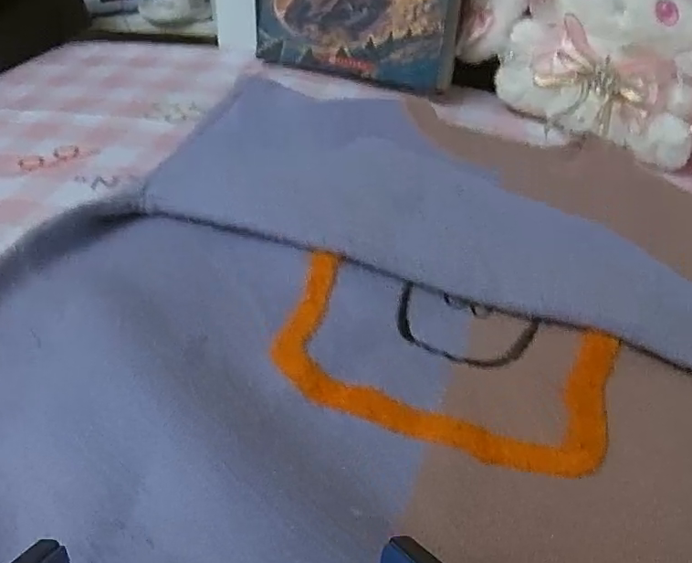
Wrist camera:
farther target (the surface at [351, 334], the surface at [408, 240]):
the surface at [408, 240]
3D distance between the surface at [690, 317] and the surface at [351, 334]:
17 cm
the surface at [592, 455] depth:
23 cm
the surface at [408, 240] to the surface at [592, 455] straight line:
14 cm
